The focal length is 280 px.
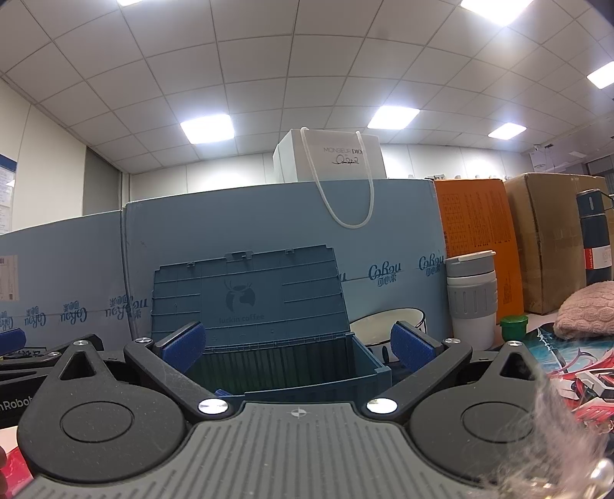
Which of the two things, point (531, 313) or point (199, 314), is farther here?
point (531, 313)

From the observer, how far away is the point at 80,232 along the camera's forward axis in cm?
32.8

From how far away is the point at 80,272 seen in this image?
32.5 cm

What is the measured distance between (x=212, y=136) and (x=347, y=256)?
11.367ft

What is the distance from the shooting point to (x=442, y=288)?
404 millimetres

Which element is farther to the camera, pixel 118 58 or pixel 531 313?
pixel 118 58

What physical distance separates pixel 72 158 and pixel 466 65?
169.49 inches

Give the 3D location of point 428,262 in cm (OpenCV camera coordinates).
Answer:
(19.9, 1.0, 40.2)

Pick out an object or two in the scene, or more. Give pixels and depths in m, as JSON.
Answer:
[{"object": "lid-up blue crate", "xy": [269, 307], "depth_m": 0.278}]

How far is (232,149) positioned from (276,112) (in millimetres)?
1067

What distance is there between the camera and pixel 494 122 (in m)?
3.25

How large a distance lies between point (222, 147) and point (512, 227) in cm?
380.0

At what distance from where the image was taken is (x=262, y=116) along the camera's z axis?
3.03 m

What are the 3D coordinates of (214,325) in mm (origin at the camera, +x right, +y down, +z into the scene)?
(-81, 69, 271)

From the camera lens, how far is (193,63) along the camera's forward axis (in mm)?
1888

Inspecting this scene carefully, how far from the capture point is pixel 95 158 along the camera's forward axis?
9.454 ft

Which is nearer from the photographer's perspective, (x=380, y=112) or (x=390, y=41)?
(x=390, y=41)

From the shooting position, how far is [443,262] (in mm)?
407
